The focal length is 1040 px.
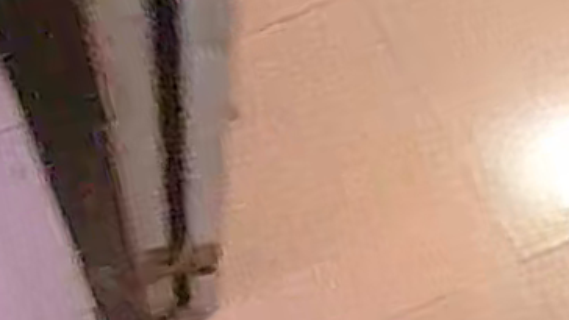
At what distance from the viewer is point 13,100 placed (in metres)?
1.559

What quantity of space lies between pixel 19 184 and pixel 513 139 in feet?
2.702

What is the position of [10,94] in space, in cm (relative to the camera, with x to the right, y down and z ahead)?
(-41.9, -10.1, 155.8)

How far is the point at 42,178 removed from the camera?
1561 mm

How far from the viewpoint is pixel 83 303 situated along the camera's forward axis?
1.525 metres

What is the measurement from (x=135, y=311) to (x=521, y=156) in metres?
0.708

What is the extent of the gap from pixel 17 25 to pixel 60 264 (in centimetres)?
36.8

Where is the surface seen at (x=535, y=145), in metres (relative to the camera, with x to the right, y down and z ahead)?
(0.407, -0.022, 1.763)

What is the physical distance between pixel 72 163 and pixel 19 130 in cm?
9.6

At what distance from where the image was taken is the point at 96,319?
1.521 m

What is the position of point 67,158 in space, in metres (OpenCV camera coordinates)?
(-0.329, -0.003, 1.561)

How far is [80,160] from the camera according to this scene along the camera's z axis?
1.562 metres

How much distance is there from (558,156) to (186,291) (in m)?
0.645

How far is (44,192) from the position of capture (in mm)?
1555

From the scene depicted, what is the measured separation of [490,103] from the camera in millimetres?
1797

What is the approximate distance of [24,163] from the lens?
5.116ft

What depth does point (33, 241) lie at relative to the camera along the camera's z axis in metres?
1.541
